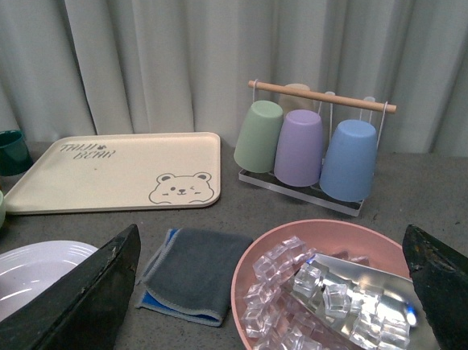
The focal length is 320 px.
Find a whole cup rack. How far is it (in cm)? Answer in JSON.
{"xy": [312, 195], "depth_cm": 56.2}
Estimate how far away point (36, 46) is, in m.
0.64
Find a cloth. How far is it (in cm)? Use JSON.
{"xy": [187, 277], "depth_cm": 41.5}
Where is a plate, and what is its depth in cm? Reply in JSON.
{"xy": [126, 172], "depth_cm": 64.7}
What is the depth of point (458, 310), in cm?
7.8
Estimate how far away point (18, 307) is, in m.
0.39
